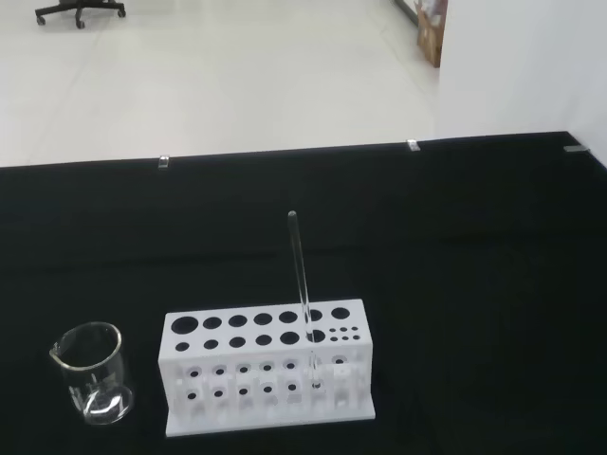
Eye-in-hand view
### Which would the camera see as farther away: the surface at [302, 207] or the surface at [275, 346]?
(1) the surface at [275, 346]
(2) the surface at [302, 207]
2

### What is the depth value of the surface at [150, 70]?
(1) 101.7 centimeters
(2) 337.7 centimeters
(3) 226.4 centimeters
(4) 151.8 centimeters
2

### How far is the surface at [580, 442] from where the picture was taken?
(1) 30.4 centimeters
(2) 14.9 centimeters
(3) 61.9 centimeters
3

### Can you tell how far the surface at [374, 23] is from the camera?
(1) 212.3 centimeters
(2) 402.5 centimeters
(3) 763.2 centimeters
(4) 1447.2 centimeters
2

### How far into the scene is the surface at [101, 278], counting from the camera?
(1) 84.7 centimeters
(2) 133.0 centimeters
1

### Estimate how far from the lens the surface at [463, 371] is.
(1) 69.9 centimeters
(2) 34.5 centimeters
1

